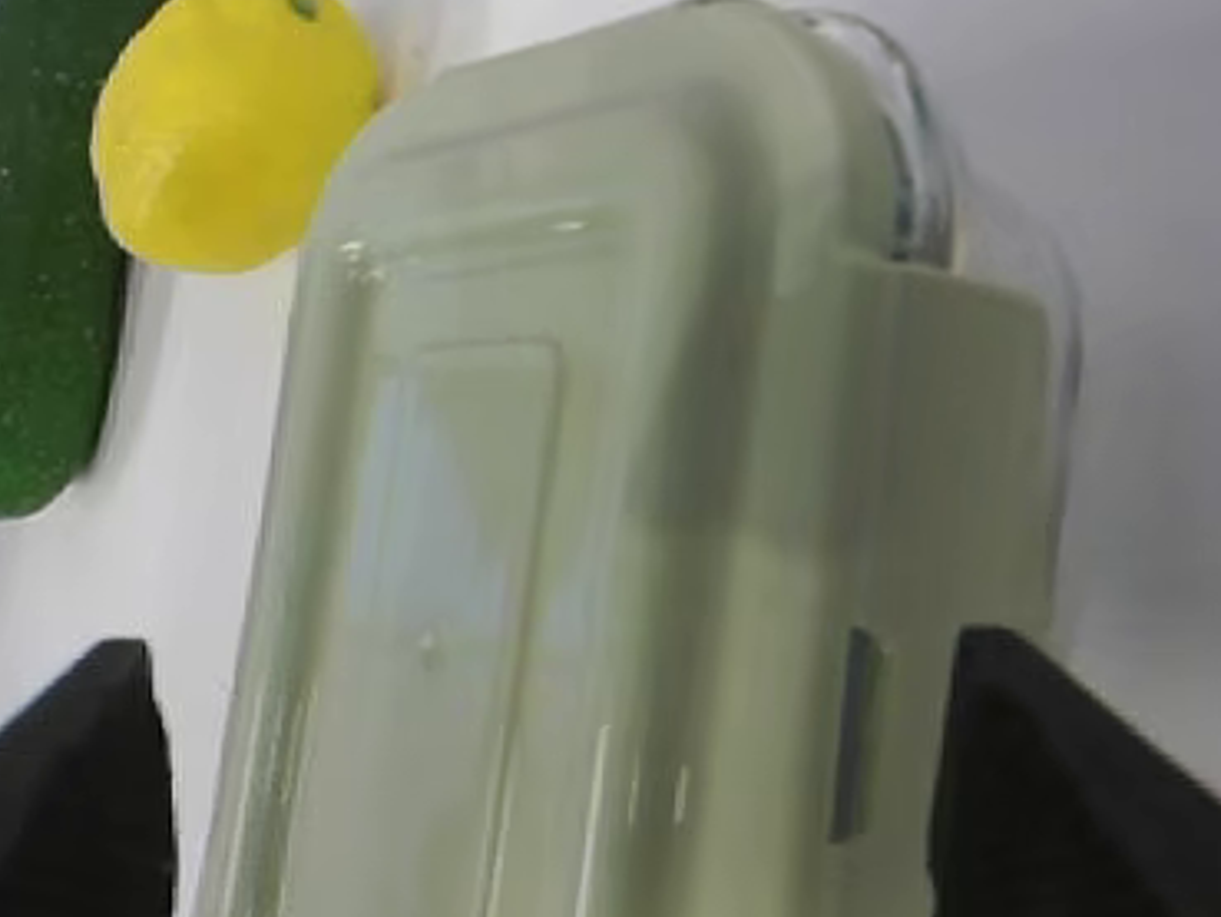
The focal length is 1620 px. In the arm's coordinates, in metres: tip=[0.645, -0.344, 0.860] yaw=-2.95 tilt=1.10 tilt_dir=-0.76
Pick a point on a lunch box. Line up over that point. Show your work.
Lunch box: pixel (613, 667)
Where the gripper would land: (751, 775)
Error right in the picture ≈ -0.012 m
Error up in the picture ≈ 0.011 m
Picture right, in the arm's axes = (cos(yaw), sin(yaw)) = (cos(-2.95), sin(-2.95)) = (-0.982, -0.190)
Picture up, in the arm's axes = (-sin(yaw), cos(yaw)) = (0.190, -0.982)
Move = error right * picture right + error up * picture up = -0.012 * (-0.982, -0.190) + 0.011 * (0.190, -0.982) = (0.014, -0.009) m
Target = tip + move = (0.645, -0.344) + (0.014, -0.009) = (0.659, -0.353) m
Length of the move = sqrt(0.014^2 + (-0.009)^2) = 0.017 m
Lined up before moving (within 0.02 m)? 0.017 < 0.02, so yes
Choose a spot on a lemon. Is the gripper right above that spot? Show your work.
Lemon: pixel (229, 117)
Where the gripper would land: (751, 775)
Error right in the picture ≈ -0.131 m
Error up in the picture ≈ 0.134 m
Picture right, in the arm's axes = (cos(yaw), sin(yaw)) = (cos(-2.95), sin(-2.95)) = (-0.982, -0.190)
Picture up, in the arm's axes = (-sin(yaw), cos(yaw)) = (0.190, -0.982)
Move = error right * picture right + error up * picture up = -0.131 * (-0.982, -0.190) + 0.134 * (0.190, -0.982) = (0.154, -0.107) m
Target = tip + move = (0.645, -0.344) + (0.154, -0.107) = (0.799, -0.451) m
Length of the move = sqrt(0.154^2 + (-0.107)^2) = 0.188 m
Lined up (within 0.02 m)? 0.188 >= 0.02, so no
